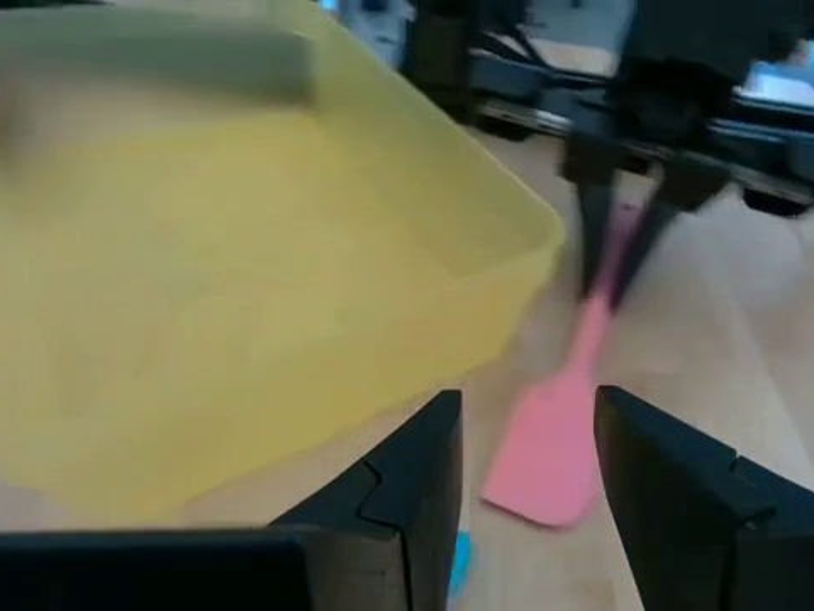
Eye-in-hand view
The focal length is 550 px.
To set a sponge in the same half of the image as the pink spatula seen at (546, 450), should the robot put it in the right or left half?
right

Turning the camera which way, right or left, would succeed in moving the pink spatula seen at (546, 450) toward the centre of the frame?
right

